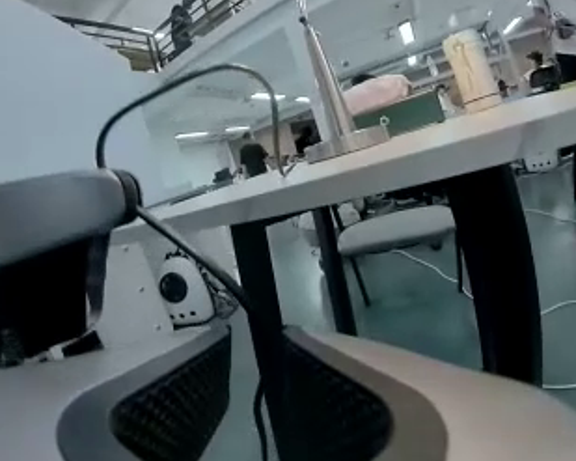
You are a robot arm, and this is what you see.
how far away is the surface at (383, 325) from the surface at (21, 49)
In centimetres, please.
About 262.6 centimetres, straight-line.
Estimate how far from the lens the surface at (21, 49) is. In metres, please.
About 1.123 metres from the camera.
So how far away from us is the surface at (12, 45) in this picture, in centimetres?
Roughly 106.3 centimetres.
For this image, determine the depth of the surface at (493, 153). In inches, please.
Approximately 4.7 inches.
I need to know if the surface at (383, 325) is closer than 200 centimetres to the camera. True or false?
True.
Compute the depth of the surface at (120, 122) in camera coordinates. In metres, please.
Around 1.815 metres.
